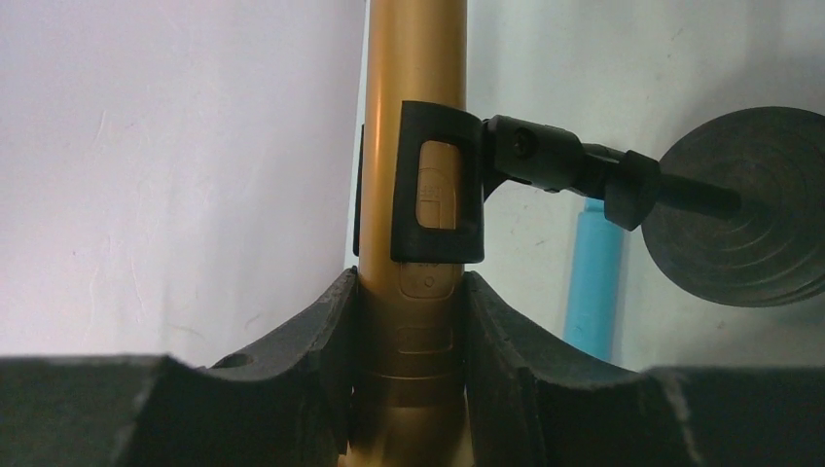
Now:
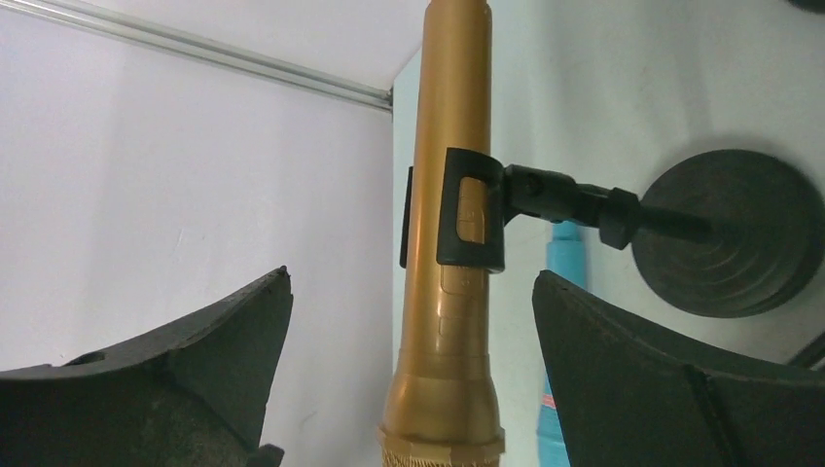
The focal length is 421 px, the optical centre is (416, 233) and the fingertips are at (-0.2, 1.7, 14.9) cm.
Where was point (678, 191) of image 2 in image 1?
[705, 155]
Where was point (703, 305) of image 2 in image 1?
[718, 291]
